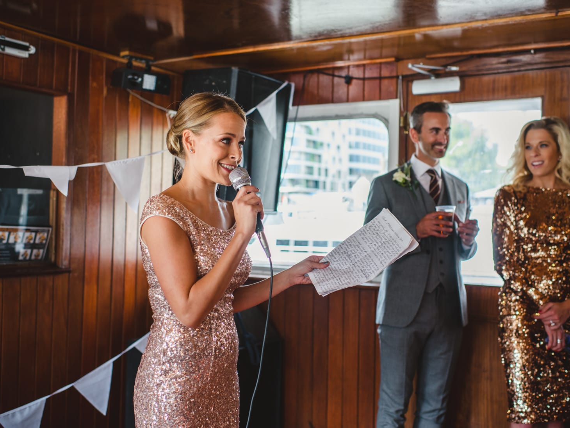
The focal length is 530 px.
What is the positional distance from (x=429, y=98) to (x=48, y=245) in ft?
7.87

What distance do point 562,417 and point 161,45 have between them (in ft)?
9.29

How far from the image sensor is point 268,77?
129 inches

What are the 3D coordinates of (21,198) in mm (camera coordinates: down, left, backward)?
(-88, 1481, -3037)

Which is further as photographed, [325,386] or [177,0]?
[325,386]

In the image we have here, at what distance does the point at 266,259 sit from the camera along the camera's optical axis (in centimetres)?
368

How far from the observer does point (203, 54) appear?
10.6 feet

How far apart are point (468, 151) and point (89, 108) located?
7.45 ft

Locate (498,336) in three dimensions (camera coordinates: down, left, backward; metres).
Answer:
(0.59, -1.03, -2.55)

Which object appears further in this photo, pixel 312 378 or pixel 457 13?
pixel 312 378

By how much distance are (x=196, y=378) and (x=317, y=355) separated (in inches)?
80.0

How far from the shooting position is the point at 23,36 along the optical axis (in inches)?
112

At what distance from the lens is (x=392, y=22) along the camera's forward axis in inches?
103

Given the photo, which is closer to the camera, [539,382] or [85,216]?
[539,382]

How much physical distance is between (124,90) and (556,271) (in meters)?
2.65

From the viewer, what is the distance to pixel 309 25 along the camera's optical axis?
271 centimetres

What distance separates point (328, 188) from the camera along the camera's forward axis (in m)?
3.53

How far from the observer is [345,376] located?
333 centimetres

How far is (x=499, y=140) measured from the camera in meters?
3.12

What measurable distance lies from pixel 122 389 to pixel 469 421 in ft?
6.92

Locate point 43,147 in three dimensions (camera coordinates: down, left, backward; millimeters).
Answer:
(-392, 1418, -3162)
